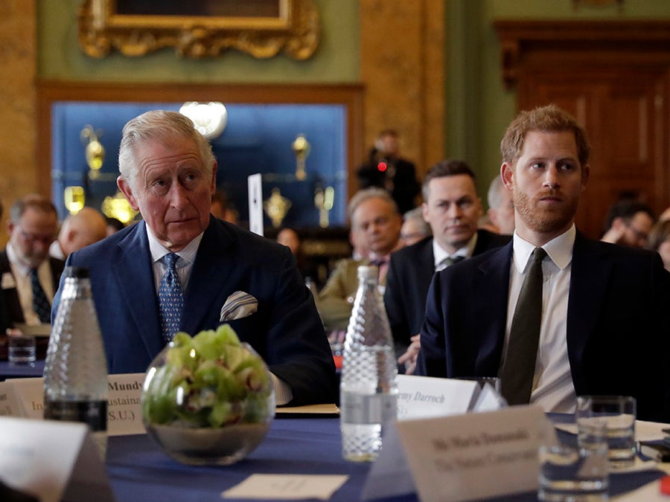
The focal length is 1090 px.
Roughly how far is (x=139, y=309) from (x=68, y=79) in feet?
29.4

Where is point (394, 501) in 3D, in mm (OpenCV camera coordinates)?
(80, 335, 1457)

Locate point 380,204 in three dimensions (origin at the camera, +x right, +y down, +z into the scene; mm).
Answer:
(261, -272, 6319)

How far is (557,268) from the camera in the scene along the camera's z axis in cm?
290

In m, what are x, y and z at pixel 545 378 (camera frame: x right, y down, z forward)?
(0.54, 0.32, 2.77)

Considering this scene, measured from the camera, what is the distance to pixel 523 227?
2981mm

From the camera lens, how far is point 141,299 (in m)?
2.71

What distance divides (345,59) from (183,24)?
1.68 m

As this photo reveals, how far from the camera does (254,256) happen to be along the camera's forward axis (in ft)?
9.17

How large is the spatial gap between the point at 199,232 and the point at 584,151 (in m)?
1.10

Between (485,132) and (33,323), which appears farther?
(485,132)

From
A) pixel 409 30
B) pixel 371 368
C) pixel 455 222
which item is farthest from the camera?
pixel 409 30

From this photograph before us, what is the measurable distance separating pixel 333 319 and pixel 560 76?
7059 millimetres

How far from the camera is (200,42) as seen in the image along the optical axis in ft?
36.6

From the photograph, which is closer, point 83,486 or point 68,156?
point 83,486

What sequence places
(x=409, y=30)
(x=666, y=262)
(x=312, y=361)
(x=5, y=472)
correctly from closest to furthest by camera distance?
(x=5, y=472) < (x=312, y=361) < (x=666, y=262) < (x=409, y=30)

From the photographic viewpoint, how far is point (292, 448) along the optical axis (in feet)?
6.11

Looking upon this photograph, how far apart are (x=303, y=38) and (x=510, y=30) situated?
217cm

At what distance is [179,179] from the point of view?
2.70 metres

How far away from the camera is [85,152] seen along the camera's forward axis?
1201cm

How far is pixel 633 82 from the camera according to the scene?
11.7 metres

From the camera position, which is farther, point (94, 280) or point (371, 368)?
point (94, 280)

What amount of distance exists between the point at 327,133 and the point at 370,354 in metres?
10.2
